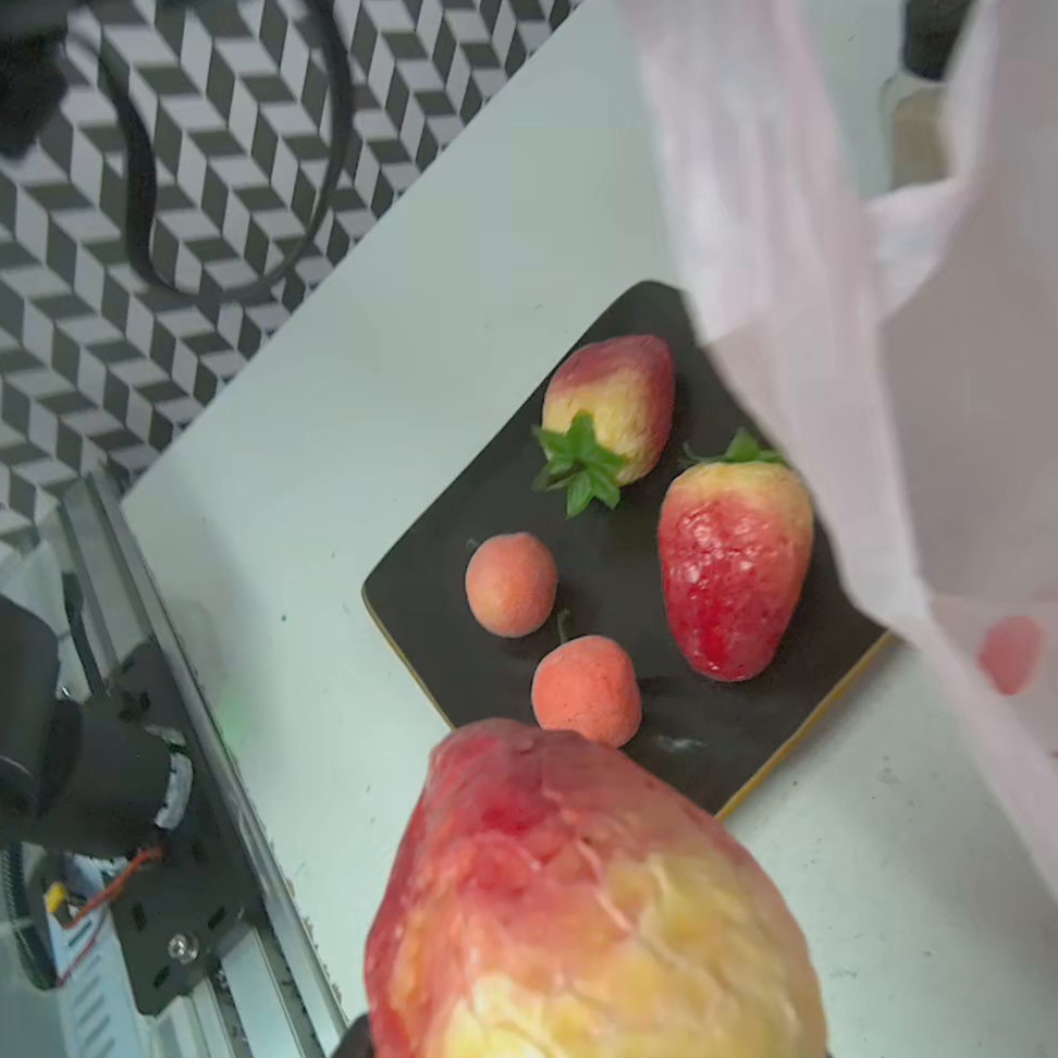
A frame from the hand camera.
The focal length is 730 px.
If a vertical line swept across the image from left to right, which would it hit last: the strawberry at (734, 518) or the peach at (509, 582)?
the strawberry
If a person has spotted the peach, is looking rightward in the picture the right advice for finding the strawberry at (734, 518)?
yes
